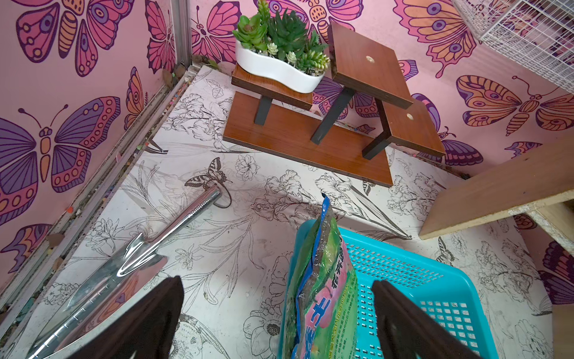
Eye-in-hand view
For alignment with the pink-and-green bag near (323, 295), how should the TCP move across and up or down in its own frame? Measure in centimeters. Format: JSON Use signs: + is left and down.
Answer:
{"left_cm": -4.5, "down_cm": 10.1}
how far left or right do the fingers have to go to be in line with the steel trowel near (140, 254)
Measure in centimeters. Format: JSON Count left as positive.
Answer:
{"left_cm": 21.0}
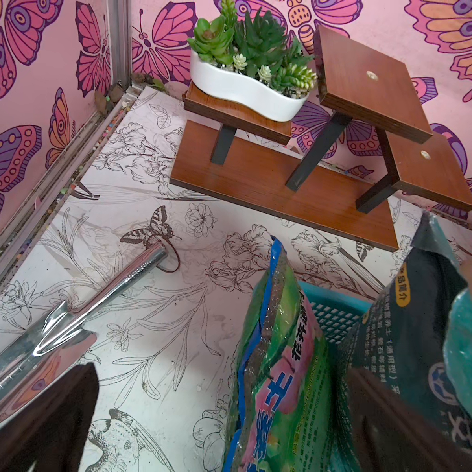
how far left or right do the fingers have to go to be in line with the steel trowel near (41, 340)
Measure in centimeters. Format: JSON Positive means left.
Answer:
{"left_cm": 20.3}
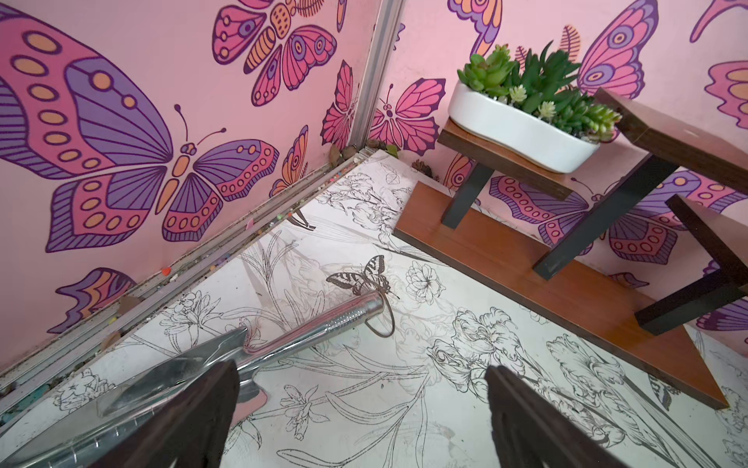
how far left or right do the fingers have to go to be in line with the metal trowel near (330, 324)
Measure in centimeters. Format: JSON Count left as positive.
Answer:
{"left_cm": 3.0}
